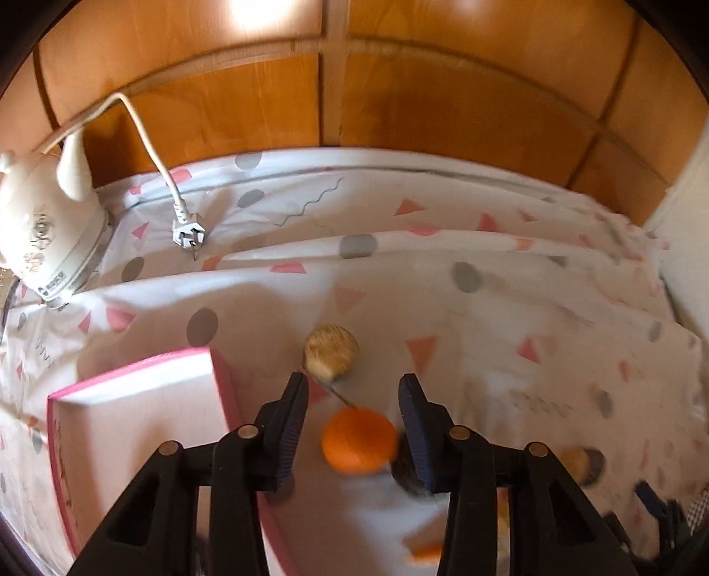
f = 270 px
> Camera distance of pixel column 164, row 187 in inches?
approx. 9.5 inches
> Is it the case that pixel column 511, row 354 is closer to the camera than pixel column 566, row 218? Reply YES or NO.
YES
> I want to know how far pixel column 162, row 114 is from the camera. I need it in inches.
approx. 7.5 inches
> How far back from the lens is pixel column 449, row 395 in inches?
approx. 6.9 inches
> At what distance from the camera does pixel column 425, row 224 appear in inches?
approx. 10.0 inches
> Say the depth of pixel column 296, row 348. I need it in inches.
approx. 7.2 inches
